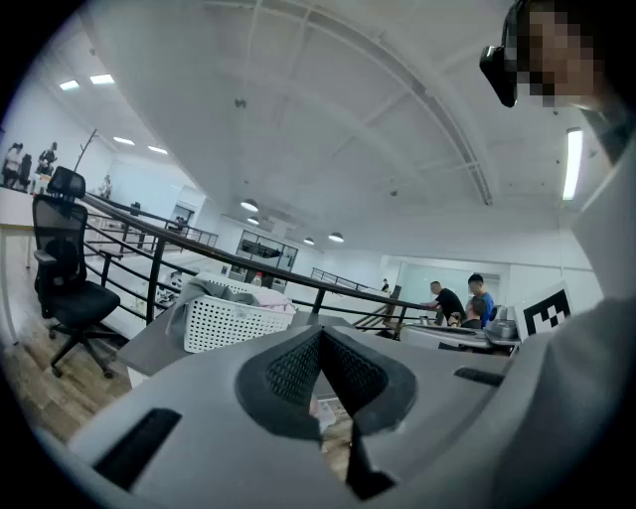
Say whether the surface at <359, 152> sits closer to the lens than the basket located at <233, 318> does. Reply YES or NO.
NO
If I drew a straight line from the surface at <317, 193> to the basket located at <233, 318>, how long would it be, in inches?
188.2
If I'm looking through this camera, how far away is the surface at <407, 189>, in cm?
330.5
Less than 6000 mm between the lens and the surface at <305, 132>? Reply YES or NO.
YES
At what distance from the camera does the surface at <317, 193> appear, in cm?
467.4
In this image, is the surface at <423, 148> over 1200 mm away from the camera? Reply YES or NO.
YES
